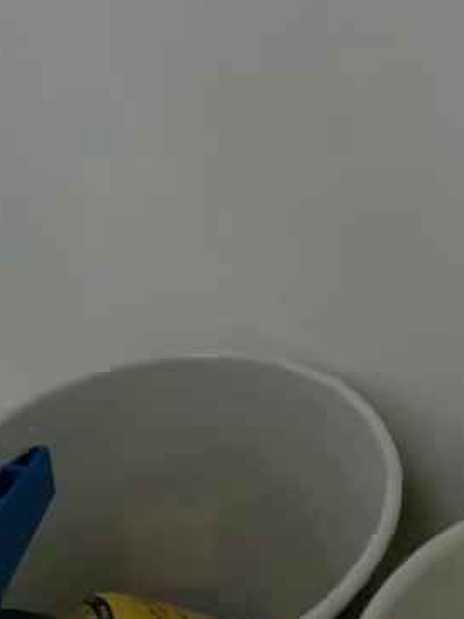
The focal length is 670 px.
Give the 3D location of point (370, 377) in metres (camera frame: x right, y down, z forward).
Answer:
(0.070, 0.034, 0.333)

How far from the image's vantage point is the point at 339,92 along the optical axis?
283 mm

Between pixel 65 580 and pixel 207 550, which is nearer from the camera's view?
pixel 65 580

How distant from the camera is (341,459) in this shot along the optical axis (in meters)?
0.333

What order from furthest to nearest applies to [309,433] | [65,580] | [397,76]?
[65,580] > [309,433] > [397,76]

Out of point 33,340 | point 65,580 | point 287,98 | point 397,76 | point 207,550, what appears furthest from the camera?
point 33,340

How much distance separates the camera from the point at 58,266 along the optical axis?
0.527m

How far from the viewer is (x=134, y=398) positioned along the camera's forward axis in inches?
15.38

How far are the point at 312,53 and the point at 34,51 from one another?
0.232m

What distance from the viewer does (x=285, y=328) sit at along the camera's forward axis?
0.364 meters

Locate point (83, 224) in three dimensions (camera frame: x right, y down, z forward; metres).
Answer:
(-0.103, -0.061, 0.476)

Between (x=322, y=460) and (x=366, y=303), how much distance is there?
91mm

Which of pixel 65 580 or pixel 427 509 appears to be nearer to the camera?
pixel 427 509

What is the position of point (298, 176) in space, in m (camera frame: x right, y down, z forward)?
(0.032, -0.065, 0.318)

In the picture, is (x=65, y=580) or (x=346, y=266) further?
(x=65, y=580)

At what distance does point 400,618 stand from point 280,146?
0.209 m

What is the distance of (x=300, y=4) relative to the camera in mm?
280

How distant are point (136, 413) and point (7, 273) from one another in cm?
26.5

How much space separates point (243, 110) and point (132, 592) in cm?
28.4

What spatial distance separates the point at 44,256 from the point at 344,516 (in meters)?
0.319

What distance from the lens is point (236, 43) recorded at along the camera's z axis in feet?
1.029

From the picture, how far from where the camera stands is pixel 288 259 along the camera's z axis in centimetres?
34.2

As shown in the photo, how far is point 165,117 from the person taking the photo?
1.216ft
